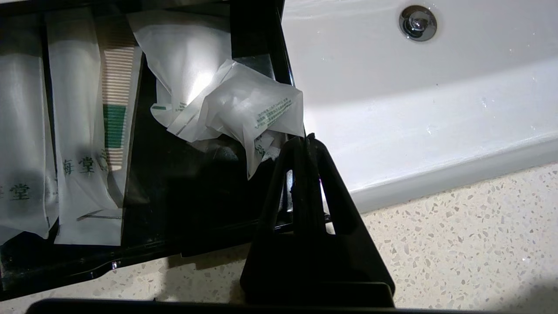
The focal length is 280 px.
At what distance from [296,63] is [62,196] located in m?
0.300

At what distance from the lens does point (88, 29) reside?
0.176 m

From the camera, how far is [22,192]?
159 mm

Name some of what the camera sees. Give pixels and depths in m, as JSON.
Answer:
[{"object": "green label", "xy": [114, 126], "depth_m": 0.185}]

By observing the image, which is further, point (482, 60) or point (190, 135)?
point (482, 60)

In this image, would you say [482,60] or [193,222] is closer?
[193,222]

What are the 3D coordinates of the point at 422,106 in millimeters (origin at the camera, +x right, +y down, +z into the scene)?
(198, -74, 384)

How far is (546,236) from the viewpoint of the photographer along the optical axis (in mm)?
217

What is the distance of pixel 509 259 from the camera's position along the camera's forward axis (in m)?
0.211

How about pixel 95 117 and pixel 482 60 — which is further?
pixel 482 60

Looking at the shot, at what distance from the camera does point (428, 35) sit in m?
0.415

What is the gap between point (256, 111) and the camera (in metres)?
0.155

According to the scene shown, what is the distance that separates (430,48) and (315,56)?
0.176 m

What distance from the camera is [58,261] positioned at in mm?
179

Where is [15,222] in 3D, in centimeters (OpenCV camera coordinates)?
(-14.8, 3.5, 15.5)

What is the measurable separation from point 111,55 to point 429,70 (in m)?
0.397

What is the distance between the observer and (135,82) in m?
0.192

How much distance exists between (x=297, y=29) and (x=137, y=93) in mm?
266
